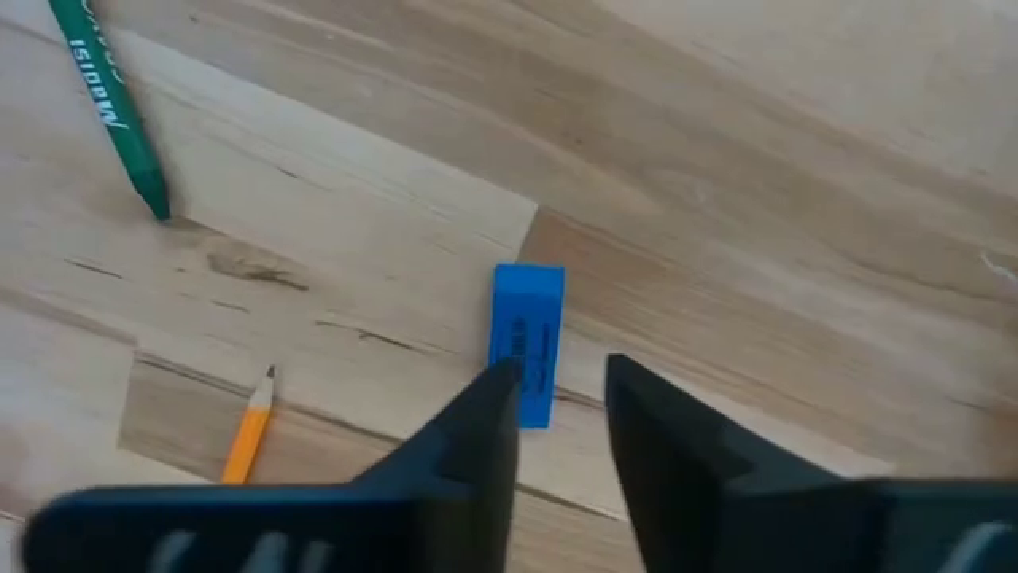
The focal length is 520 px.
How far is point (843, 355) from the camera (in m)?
0.162
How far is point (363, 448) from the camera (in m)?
0.177
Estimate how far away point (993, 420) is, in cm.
16.7
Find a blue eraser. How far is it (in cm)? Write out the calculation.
Position in the image: (528, 300)
Edge pixels: (491, 343), (557, 348)
Size in the image = √((557 - 491)² + (348 - 343)²) = 66 px
Actual size ≈ 2.0 cm
Distance = focal length × actual size / size in the image = 520 × 2.0 / 66 = 15.8 cm
